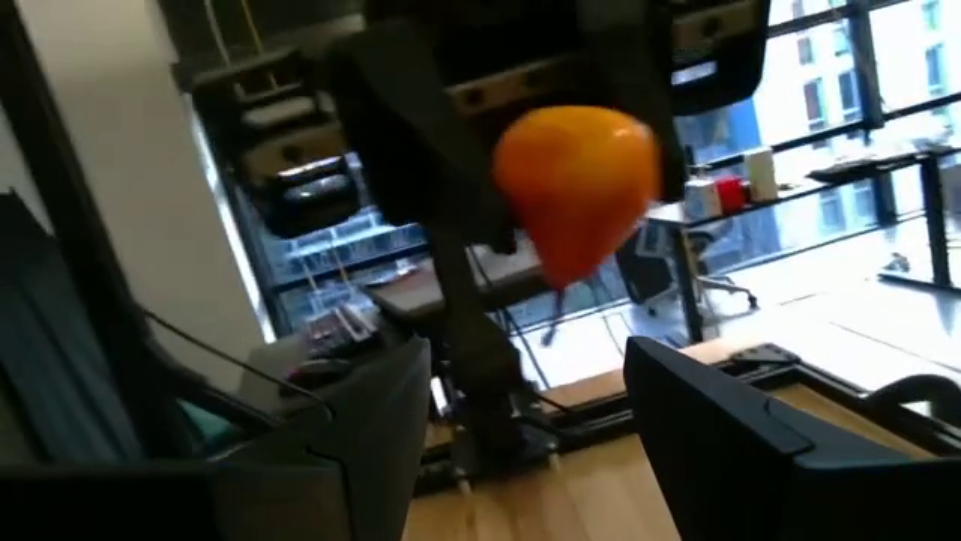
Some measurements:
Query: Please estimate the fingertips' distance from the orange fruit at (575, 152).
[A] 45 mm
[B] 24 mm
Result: [A] 45 mm
